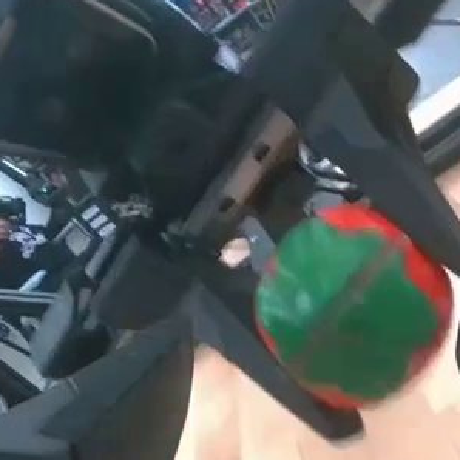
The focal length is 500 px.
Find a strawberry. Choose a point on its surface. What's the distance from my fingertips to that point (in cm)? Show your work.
Where the fingertips would meet: at (334, 341), depth ≈ 10.9 cm
Strawberry: at (354, 301), depth ≈ 10.0 cm
Ahead = object depth − fingertip depth = 10.0 − 10.9 = -0.9 cm
Right of the fingertips ≈ 0.3 cm
Down from the fingertips ≈ -0.9 cm
Total distance = √(ahead² + right² + down²) = √((-0.9)² + 0.3² + (-0.9)²) = 1.3 cm
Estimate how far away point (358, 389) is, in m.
0.107
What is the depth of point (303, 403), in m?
0.123
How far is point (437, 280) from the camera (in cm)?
10.6
